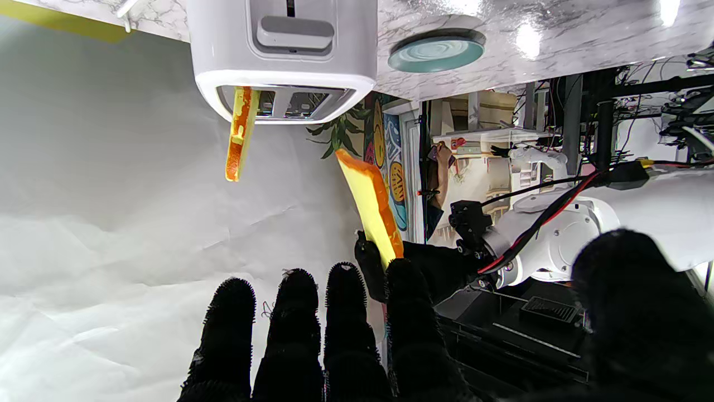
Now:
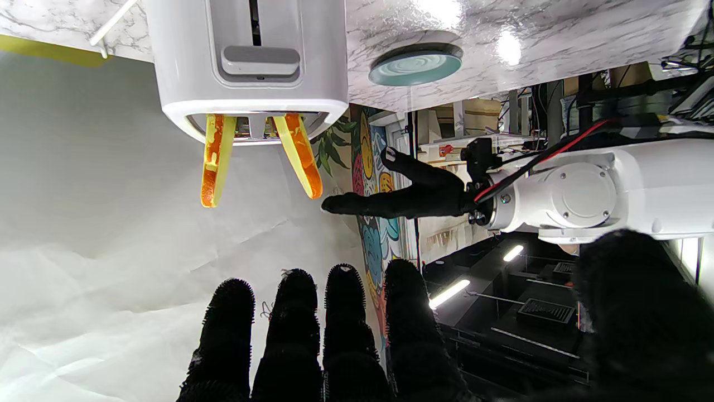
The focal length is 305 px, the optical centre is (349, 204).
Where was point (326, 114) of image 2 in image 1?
[352, 91]
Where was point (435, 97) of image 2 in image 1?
[453, 87]
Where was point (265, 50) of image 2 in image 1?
[300, 22]
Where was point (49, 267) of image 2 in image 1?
[69, 237]
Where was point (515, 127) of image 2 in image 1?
[530, 122]
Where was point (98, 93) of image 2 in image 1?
[118, 69]
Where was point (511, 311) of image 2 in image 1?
[514, 307]
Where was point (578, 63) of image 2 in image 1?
[602, 56]
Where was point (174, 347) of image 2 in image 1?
[184, 320]
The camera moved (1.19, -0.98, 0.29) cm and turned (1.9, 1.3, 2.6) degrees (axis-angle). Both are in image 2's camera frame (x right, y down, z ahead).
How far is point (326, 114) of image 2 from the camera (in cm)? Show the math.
Match in image 1: (352, 91)
Lens distortion: small
Without the rotation = (352, 91) rotated by (-1.9, -1.3, -2.6) degrees = (340, 102)
Parallax in x = 340 - 326 = 14 px
Pixels from centre = 340 - 349 = -9 px
Depth = (focal length * move right - pixels from centre * move ahead) / parallax = (305 * 1.19 - (-9) * 0.29) / 14 = (362.95 - (-2.61)) / 14 = 365.56 / 14 = 26.1 cm
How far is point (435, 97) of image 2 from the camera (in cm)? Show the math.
Match in image 1: (453, 87)
Lens distortion: small
Without the rotation = (453, 87) rotated by (-1.9, -1.3, -2.6) degrees = (439, 95)
Parallax in x = 439 - 435 = 4 px, too small to triangulate
Estimated depth ≈ 94.0 cm
